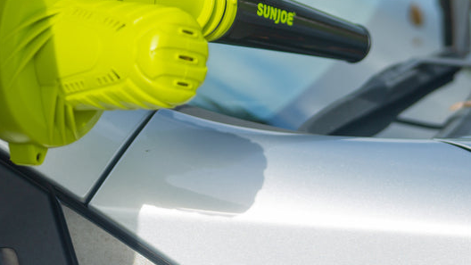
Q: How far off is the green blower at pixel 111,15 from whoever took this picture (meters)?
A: around 1.10m
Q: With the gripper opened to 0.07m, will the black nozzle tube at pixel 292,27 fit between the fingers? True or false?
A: true
